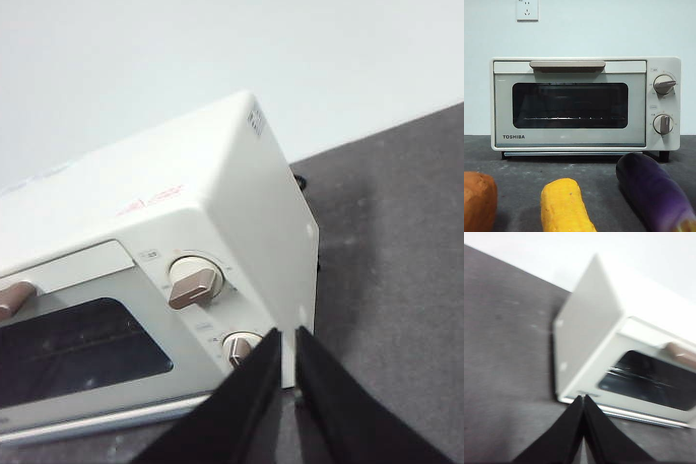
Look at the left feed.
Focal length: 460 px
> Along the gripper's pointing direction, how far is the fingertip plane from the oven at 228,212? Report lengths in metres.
0.174
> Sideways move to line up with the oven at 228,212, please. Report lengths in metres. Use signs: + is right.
-0.038
